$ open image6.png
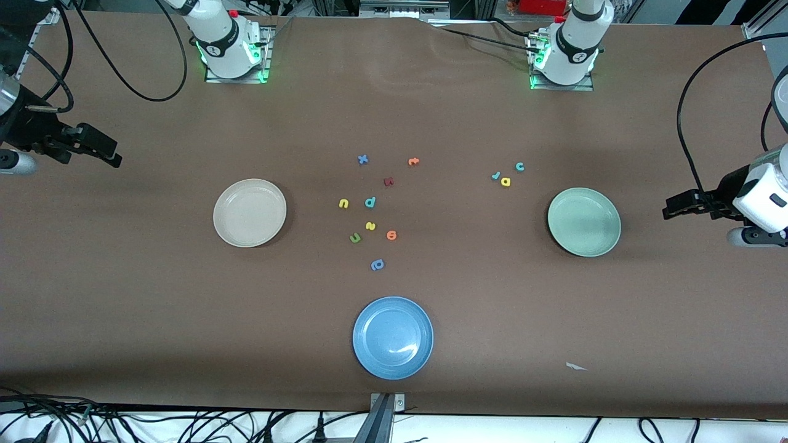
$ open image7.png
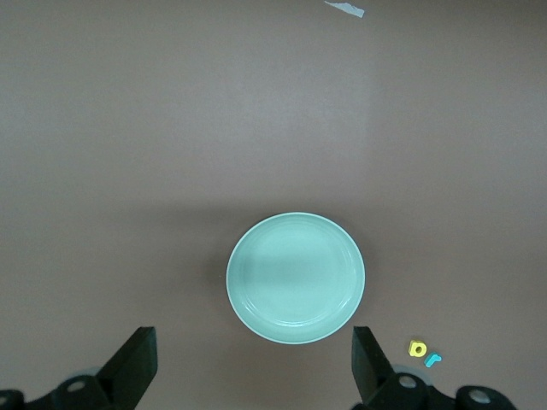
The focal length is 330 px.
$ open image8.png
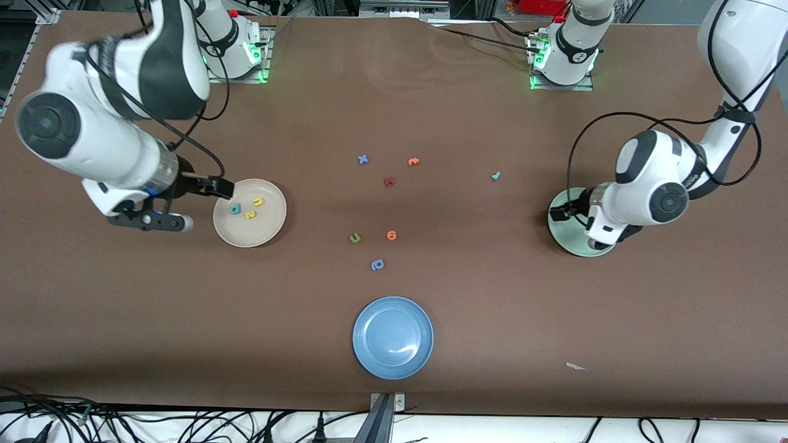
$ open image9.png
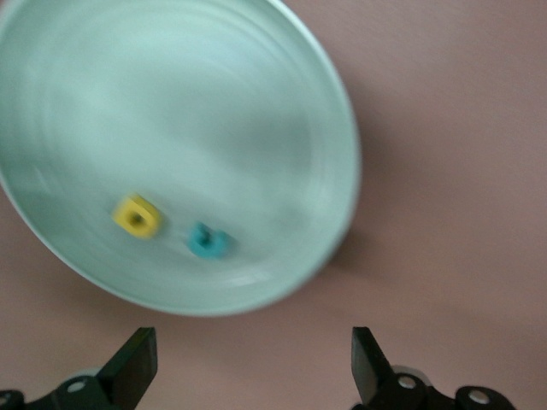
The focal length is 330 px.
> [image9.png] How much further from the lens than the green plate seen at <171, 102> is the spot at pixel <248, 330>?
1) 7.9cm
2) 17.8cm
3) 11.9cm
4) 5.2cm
1)
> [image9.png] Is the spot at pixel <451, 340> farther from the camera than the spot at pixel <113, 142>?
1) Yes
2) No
1)
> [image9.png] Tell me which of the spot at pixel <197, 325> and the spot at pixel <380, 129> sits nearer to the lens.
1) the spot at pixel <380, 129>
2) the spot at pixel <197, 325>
1)
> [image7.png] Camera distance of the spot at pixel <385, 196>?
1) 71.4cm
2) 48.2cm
2)
